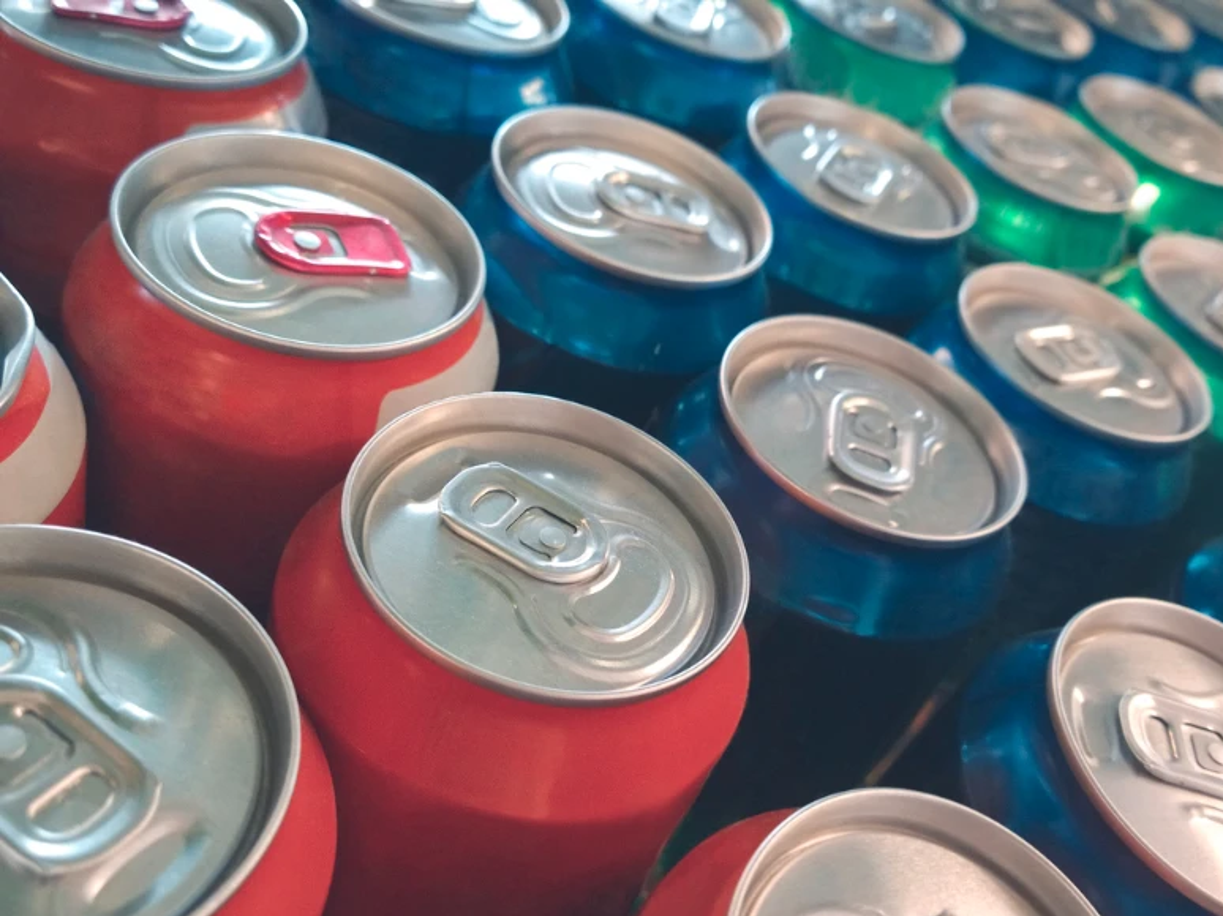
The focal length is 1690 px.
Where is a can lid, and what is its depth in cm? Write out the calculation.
Pixel: (544, 550)
Opposite edges: (348, 480), (740, 616)
Apparent size = sqrt((740 - 348)^2 + (616 - 480)^2) = 415 px
Physical size: about 5.6 cm
Distance from the camera = focal length * physical size / apparent size = 1690 * 5.6 / 415 = 22.8 cm
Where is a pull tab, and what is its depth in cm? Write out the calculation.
Pixel: (523, 523)
Opposite edges: (444, 485), (605, 564)
Apparent size = sqrt((605 - 444)^2 + (564 - 485)^2) = 179 px
Physical size: about 2.4 cm
Distance from the camera = focal length * physical size / apparent size = 1690 * 2.4 / 179 = 22.7 cm
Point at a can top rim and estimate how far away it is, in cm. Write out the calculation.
Pixel: (296, 161)
Opposite edges: (116, 183), (485, 272)
Apparent size = sqrt((485 - 116)^2 + (272 - 183)^2) = 380 px
Physical size: about 5.8 cm
Distance from the camera = focal length * physical size / apparent size = 1690 * 5.8 / 380 = 25.8 cm
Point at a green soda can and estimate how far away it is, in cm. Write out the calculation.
Pixel: (1037, 182)
Opposite edges: (948, 97), (1117, 262)
Apparent size = sqrt((1117 - 948)^2 + (262 - 97)^2) = 236 px
Physical size: about 5.2 cm
Distance from the camera = focal length * physical size / apparent size = 1690 * 5.2 / 236 = 37.2 cm
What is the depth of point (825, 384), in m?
0.282
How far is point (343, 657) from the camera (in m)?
0.214
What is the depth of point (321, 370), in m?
0.235
